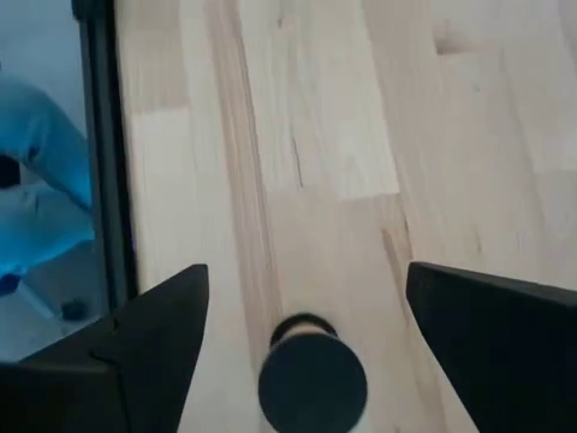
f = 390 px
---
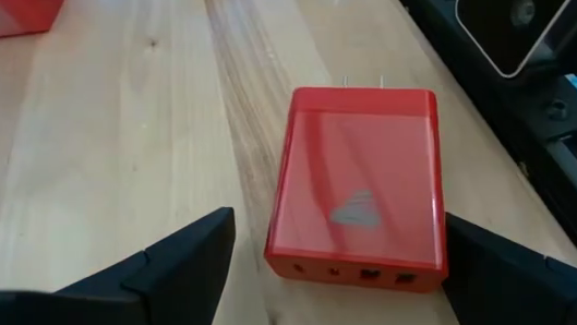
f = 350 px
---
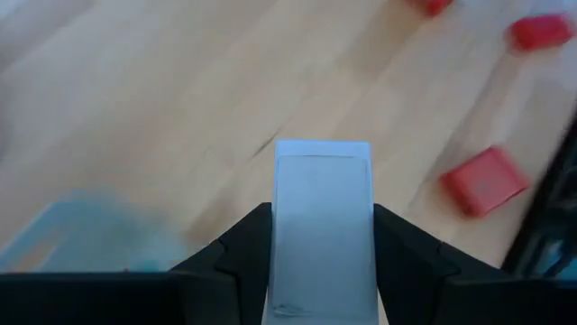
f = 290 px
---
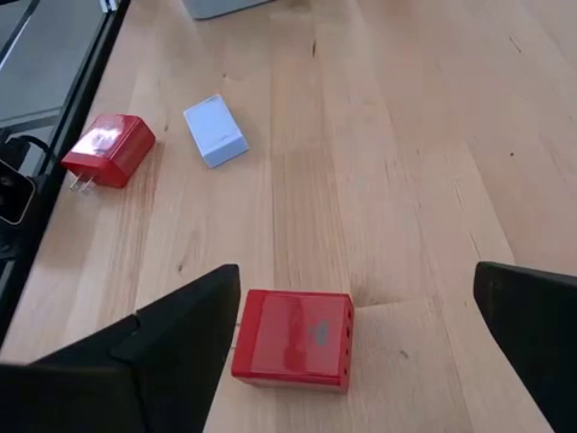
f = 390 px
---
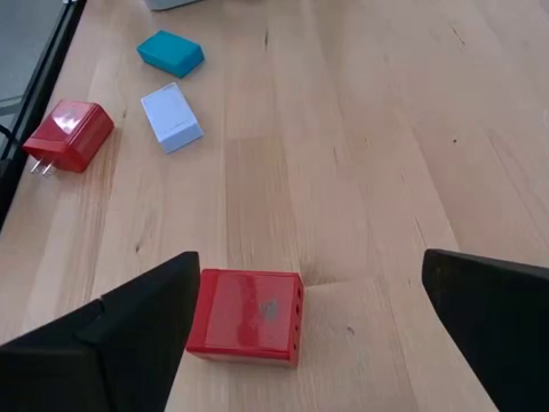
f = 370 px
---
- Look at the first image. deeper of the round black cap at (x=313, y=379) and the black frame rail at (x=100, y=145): black frame rail
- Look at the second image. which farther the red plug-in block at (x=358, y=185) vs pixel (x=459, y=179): pixel (x=459, y=179)
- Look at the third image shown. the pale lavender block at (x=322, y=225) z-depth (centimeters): 9.8
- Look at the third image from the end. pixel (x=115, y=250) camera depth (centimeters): 23.4
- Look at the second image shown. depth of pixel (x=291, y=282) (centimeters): 11.0
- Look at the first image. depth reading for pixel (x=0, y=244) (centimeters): 61.1
